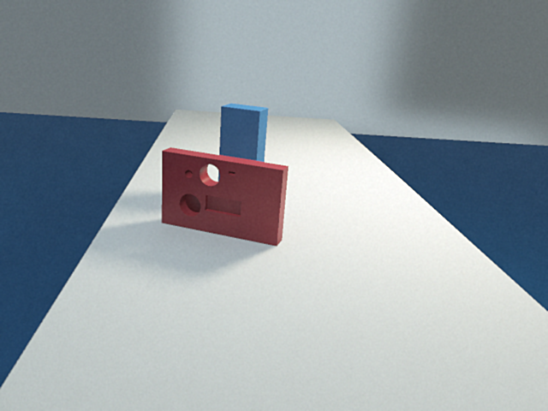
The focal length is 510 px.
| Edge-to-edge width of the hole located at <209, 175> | 1.4 inches |
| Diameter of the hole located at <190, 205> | 1.6 inches |
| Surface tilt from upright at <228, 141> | 0 degrees |
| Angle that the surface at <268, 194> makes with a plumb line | 0 degrees |
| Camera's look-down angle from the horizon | 19 degrees |
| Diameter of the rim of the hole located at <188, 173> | 0.5 inches |
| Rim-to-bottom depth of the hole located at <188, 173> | 0.8 inches |
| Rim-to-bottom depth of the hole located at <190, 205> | 0.9 inches |
